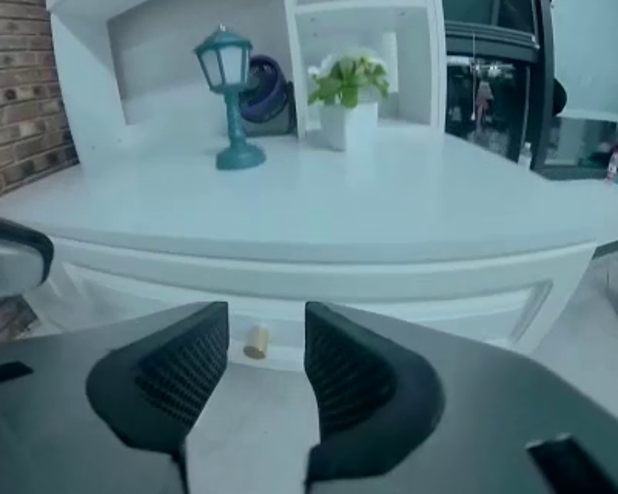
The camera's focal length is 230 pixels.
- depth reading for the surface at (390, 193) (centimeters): 21.2
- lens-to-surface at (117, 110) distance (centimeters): 58.0
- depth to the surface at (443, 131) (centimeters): 41.9
